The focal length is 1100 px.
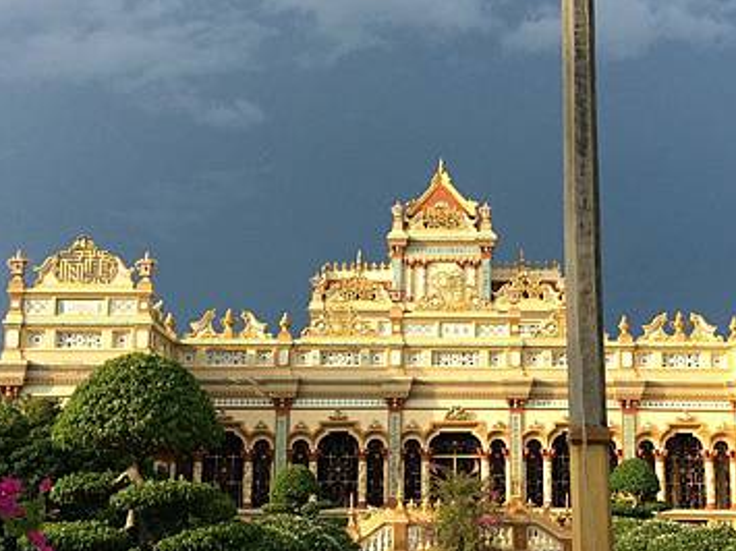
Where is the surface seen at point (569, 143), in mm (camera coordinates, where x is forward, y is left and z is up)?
(5251, -963, 630)

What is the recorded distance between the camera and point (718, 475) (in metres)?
34.3

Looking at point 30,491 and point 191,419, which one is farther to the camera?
point 30,491

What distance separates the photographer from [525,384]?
33.6 metres

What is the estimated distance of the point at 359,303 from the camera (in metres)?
42.5

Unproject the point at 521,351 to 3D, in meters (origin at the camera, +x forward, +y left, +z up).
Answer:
(34.35, -4.83, -2.38)

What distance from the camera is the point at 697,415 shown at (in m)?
33.9

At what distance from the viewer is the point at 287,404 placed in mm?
34162

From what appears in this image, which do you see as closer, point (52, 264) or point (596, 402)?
point (596, 402)

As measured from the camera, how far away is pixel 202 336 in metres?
35.2

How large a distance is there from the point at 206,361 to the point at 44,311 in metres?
5.03

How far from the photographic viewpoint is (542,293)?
43246 millimetres

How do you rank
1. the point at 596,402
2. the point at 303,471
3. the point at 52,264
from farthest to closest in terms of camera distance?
the point at 52,264, the point at 303,471, the point at 596,402

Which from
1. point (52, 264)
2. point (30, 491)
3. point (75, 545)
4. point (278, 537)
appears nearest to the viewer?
point (75, 545)

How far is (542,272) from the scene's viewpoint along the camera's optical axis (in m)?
50.4

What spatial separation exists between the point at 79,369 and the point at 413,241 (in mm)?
16986

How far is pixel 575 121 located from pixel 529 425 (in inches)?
1148

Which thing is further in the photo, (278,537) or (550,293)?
(550,293)

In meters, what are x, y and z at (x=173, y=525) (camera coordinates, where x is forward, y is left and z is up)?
(9.76, 1.71, -2.20)

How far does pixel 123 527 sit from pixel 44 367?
76.5 feet

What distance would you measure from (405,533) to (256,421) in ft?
30.8

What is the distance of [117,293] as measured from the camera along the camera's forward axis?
3312 cm

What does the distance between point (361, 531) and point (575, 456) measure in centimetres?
2260
